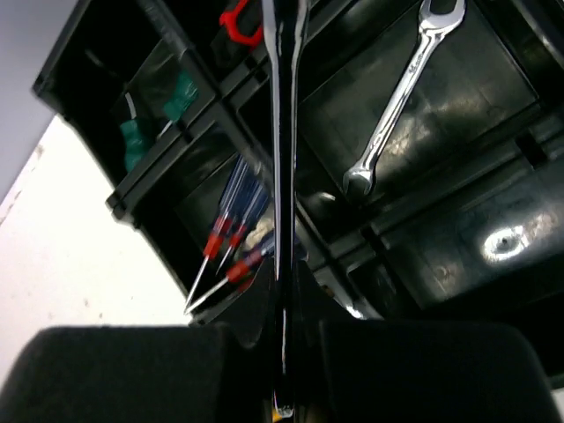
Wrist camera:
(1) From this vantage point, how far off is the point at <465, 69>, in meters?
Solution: The camera is 0.229 m from the point at <465, 69>.
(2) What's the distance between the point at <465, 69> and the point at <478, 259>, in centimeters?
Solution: About 13.5 cm, straight-line.
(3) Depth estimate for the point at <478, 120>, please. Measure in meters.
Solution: Estimated at 0.233 m.
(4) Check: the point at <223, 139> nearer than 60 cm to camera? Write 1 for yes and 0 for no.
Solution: 1
